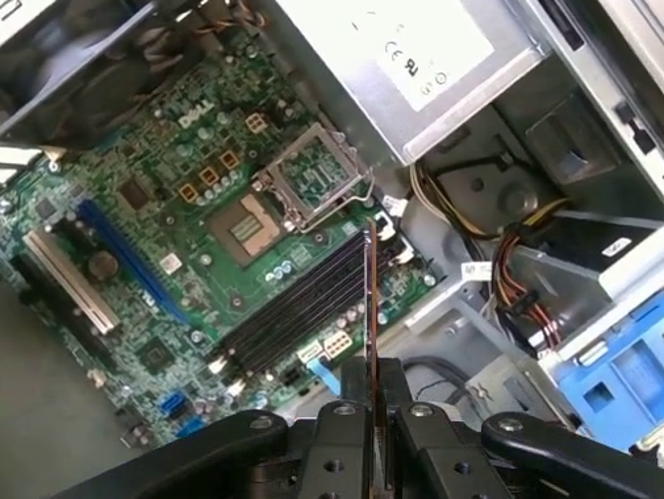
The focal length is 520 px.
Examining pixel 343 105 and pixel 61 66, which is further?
pixel 343 105

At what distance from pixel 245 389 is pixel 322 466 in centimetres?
30.0

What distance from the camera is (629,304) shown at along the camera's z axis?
0.743 ft

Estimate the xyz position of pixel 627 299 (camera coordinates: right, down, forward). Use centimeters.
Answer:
(13.0, 2.2, 22.6)

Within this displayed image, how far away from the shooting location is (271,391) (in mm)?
384

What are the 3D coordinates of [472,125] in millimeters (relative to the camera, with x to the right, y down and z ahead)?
(102, -89, 371)

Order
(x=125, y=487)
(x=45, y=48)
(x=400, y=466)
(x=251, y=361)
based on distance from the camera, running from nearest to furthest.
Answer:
1. (x=125, y=487)
2. (x=400, y=466)
3. (x=45, y=48)
4. (x=251, y=361)

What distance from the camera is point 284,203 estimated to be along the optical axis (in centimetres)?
36.0

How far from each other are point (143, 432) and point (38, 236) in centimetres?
15.9

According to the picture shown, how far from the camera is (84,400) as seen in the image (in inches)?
14.31

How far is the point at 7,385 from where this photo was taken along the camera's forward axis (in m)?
0.315

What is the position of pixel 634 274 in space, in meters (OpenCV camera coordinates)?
(0.136, 0.011, 0.232)

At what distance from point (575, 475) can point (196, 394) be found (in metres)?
0.330

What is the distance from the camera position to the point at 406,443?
108 millimetres

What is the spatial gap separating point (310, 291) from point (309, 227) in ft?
0.150

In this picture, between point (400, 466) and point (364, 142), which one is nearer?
point (400, 466)

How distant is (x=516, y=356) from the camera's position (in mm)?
255

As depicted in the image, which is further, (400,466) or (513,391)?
(513,391)

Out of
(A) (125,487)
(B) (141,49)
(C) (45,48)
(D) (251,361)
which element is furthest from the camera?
(D) (251,361)

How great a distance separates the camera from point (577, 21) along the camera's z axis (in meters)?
0.208

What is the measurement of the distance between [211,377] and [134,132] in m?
0.183

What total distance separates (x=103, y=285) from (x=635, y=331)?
33.0 cm

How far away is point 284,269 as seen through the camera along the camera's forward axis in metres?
0.369
